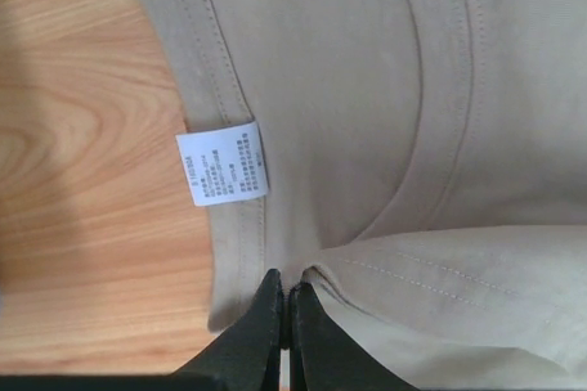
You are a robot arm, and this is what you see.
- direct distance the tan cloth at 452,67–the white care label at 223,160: 0.090m
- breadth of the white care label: 0.031m
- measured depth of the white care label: 0.196m
